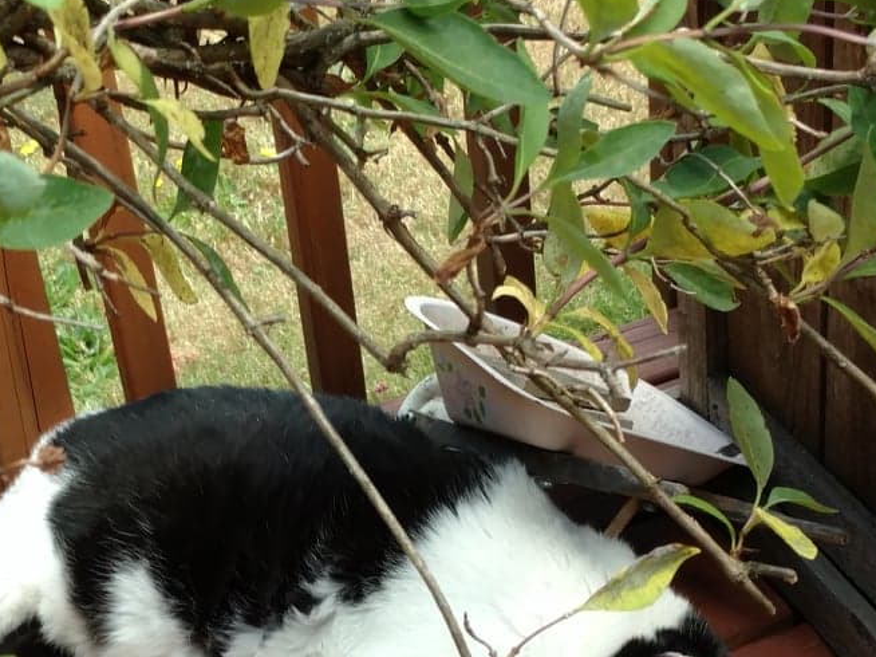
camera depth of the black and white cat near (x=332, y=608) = 131 cm
